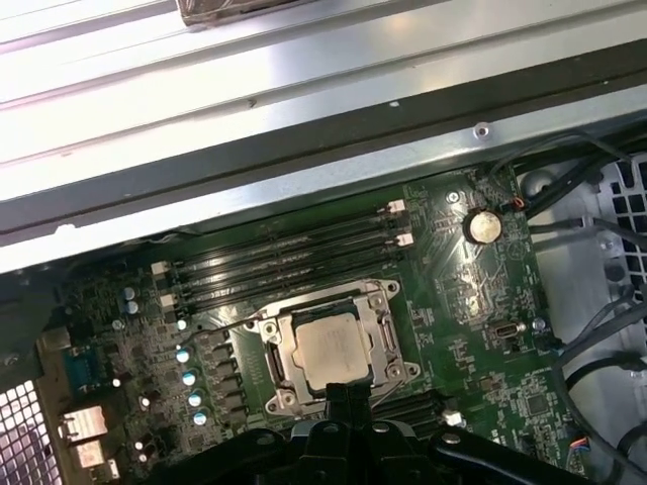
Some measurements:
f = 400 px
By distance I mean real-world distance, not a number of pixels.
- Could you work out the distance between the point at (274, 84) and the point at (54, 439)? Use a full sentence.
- From the point at (274, 84) to the point at (54, 439) it is 257 millimeters.
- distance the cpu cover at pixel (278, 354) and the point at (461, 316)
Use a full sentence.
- In the real scene, the cpu cover at pixel (278, 354) and the point at (461, 316) are separated by 121 millimeters, point to point.
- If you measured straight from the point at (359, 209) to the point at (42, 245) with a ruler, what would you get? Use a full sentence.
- The distance separating the point at (359, 209) and the point at (42, 245) is roughly 182 millimeters.
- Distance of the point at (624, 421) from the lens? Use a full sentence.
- Looking through the camera, the point at (624, 421) is about 278 millimeters away.
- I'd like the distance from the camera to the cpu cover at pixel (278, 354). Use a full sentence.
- Relative to the camera, the cpu cover at pixel (278, 354) sits at a depth of 254 millimeters.
